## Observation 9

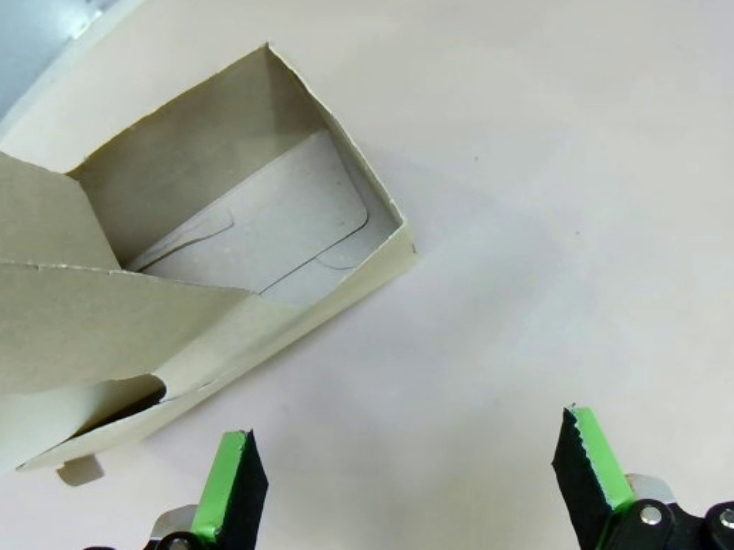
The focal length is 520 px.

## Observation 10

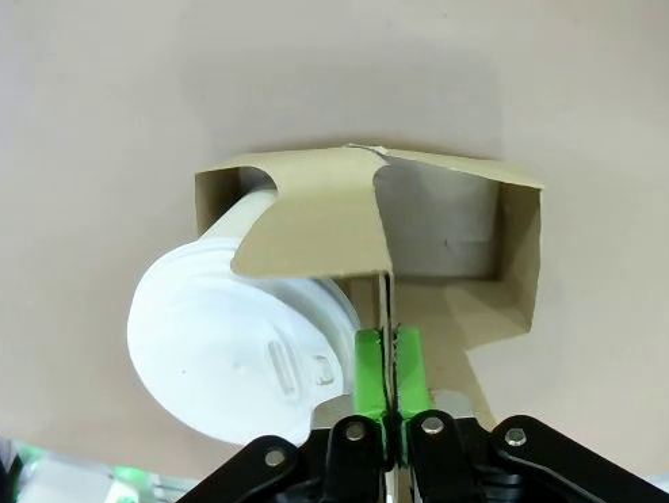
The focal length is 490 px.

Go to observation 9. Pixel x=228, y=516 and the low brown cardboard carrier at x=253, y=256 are 17.0 centimeters apart.
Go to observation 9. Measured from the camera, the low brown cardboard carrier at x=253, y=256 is 25.5 centimeters away.
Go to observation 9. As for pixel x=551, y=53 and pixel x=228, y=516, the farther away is pixel x=551, y=53.
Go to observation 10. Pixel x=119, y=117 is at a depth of 32.2 centimeters.
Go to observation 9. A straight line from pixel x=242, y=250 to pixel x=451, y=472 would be 15.0 centimeters long.
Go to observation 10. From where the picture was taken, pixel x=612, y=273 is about 32.8 centimeters away.
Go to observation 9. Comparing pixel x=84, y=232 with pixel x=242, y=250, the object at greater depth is pixel x=242, y=250.
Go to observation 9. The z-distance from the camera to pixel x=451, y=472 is 22.7 centimeters.
